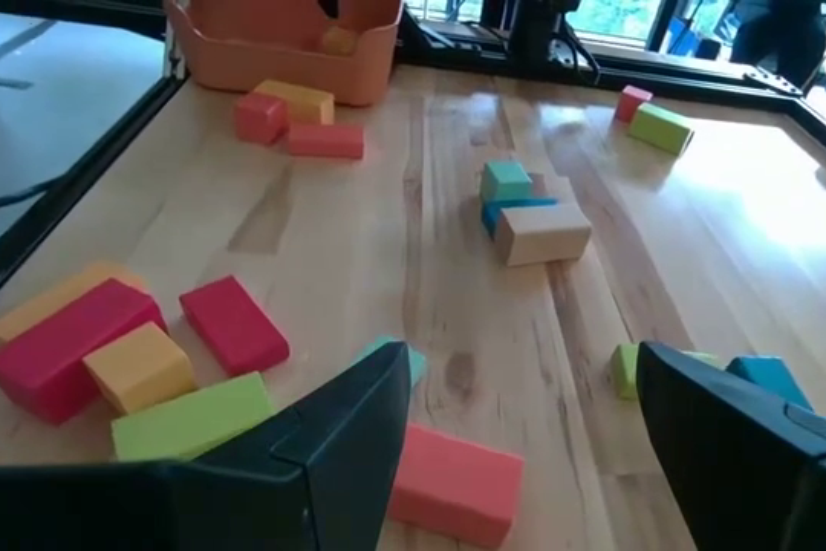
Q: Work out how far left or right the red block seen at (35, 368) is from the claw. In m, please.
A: About 0.197 meters left, I think.
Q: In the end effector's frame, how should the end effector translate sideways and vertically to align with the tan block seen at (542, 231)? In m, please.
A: Shift 0.028 meters right and 0.035 meters down.
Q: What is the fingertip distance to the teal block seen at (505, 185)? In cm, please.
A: 27.7 centimeters.
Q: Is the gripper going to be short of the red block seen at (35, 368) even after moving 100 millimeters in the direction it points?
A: No
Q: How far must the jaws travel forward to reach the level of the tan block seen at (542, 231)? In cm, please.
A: Roughly 23.0 centimeters ahead of the tips.
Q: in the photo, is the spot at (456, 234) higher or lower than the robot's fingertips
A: The spot at (456, 234) is higher in the photo.
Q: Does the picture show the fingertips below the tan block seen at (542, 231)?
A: Yes.
